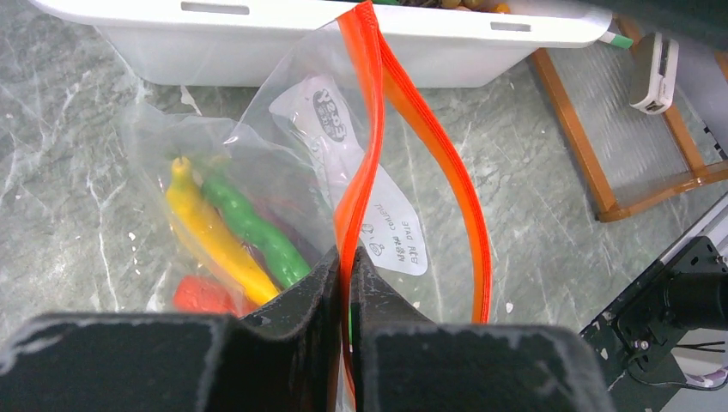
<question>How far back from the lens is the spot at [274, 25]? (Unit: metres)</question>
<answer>0.225 m</answer>
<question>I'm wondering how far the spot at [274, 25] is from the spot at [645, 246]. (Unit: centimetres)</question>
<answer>49.6 cm</answer>
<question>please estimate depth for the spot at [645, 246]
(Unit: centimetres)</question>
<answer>45.9 cm</answer>
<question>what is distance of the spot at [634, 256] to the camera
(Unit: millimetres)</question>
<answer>451 mm</answer>
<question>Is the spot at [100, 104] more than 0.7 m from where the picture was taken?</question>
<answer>no</answer>
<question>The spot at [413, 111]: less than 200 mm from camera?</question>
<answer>yes</answer>
